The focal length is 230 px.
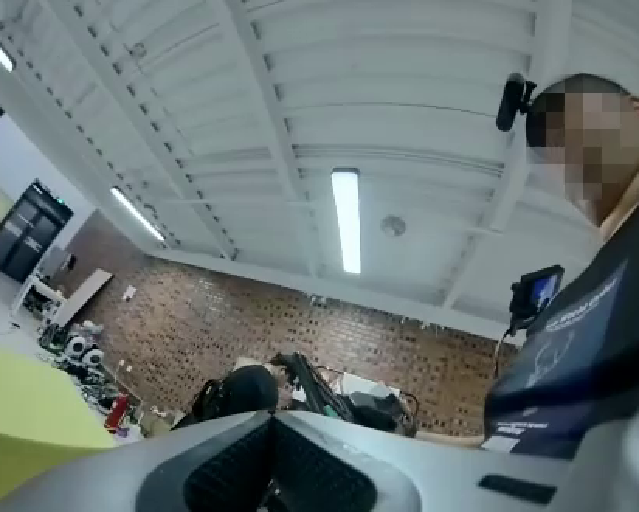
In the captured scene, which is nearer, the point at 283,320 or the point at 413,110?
the point at 413,110

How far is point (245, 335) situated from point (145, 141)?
2.680 m

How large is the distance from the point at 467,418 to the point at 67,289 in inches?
347.08

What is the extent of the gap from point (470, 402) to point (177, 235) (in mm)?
5231

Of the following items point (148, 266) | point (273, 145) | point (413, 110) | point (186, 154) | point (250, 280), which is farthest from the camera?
point (148, 266)

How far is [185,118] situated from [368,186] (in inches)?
74.34

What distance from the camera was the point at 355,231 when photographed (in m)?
2.020

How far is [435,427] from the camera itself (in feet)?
6.580

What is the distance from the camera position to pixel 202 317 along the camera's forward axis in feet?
10.320

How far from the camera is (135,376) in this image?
2594 mm

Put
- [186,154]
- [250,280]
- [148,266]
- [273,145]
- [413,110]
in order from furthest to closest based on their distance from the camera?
1. [148,266]
2. [250,280]
3. [186,154]
4. [273,145]
5. [413,110]

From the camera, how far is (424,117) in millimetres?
1562

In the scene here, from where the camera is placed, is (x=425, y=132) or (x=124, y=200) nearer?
(x=425, y=132)

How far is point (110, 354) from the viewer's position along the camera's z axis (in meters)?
2.846

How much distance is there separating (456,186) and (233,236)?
9.732ft

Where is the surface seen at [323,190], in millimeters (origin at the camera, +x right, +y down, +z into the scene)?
(48, -656, 2362)

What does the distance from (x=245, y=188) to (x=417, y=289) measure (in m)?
2.475

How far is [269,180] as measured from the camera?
2456mm

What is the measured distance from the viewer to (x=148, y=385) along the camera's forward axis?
2.503 m

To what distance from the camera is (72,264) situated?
458.1 centimetres

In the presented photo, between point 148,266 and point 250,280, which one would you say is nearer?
point 250,280

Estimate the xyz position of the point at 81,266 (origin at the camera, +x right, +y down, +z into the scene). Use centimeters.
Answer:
(-669.8, 1.1, 460.7)

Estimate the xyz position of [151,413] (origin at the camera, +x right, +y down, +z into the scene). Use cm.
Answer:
(-177.9, 169.5, 175.3)
